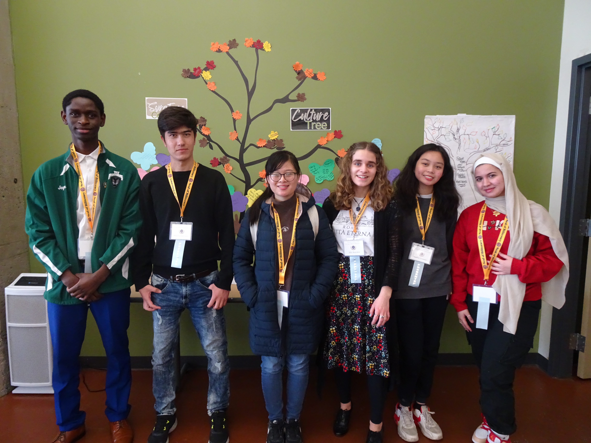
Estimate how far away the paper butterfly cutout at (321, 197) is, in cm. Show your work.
Opposite edges: (327, 188), (317, 204)
Real size ≈ 15.5 cm
Size in pixels = √((327 - 317)² + (204 - 188)²) = 19 px
Focal length ≈ 320 px
Depth = focal length × real size / size in pixels = 320 × 15.5 / 19 = 261.1 cm
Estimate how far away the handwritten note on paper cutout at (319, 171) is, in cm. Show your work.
Opposite edges: (308, 166), (334, 166)
Real size ≈ 21.1 cm
Size in pixels = 334 - 308 = 26 px
Depth = focal length × real size / size in pixels = 320 × 21.1 / 26 = 259.7 cm
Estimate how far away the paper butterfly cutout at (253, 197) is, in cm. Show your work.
Opposite edges: (261, 190), (247, 206)
Real size ≈ 17.6 cm
Size in pixels = √((261 - 247)² + (206 - 190)²) = 21 px
Depth = focal length × real size / size in pixels = 320 × 17.6 / 21 = 268.2 cm
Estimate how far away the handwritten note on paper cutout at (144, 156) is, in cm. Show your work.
Opposite edges: (133, 162), (155, 147)
Real size ≈ 20.6 cm
Size in pixels = √((155 - 133)² + (162 - 147)²) = 27 px
Depth = focal length × real size / size in pixels = 320 × 20.6 / 27 = 244.1 cm
